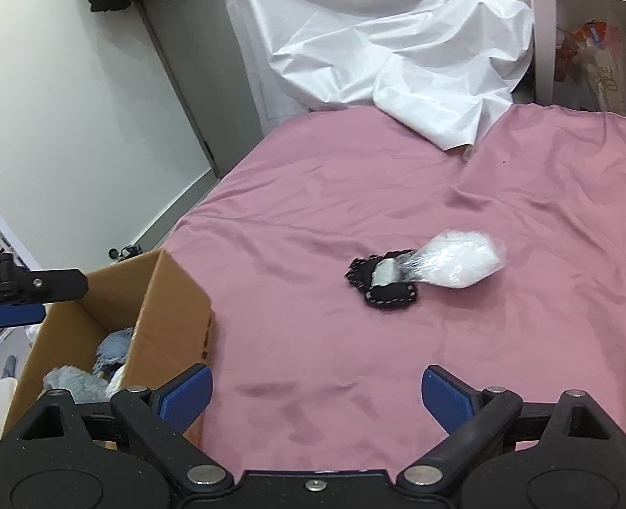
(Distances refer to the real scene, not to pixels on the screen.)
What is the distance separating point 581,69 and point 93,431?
102.4 centimetres

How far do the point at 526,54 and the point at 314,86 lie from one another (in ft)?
1.362

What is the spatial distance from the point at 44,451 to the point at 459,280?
25.2cm

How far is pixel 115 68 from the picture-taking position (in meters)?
1.207

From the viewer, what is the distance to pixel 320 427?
236 mm

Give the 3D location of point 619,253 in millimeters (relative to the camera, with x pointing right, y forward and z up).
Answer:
(264, 238, 7)

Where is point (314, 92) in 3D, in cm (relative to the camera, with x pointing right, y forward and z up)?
(0.3, 65.8, 30.9)

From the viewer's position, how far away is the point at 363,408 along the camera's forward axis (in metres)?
0.236

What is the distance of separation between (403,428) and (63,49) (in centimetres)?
153.9

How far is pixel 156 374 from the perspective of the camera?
0.237 metres

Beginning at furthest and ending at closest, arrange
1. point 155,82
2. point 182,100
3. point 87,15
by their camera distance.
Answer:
point 182,100, point 155,82, point 87,15

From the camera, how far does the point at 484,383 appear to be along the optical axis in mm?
214

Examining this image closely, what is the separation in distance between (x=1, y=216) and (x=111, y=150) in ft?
1.695

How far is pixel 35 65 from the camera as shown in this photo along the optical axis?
908 mm

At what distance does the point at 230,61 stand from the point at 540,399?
4.762ft

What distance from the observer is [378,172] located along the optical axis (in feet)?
1.499

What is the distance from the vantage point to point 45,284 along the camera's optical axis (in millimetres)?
164

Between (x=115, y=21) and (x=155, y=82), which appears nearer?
(x=115, y=21)

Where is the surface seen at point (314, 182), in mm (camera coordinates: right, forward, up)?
(2, 485, 96)

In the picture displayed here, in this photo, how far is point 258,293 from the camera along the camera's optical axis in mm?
360

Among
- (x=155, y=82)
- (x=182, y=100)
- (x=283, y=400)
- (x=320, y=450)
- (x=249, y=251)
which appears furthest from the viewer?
(x=182, y=100)

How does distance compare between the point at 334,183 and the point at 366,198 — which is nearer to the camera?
the point at 366,198

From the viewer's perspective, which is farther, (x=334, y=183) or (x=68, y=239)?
(x=68, y=239)
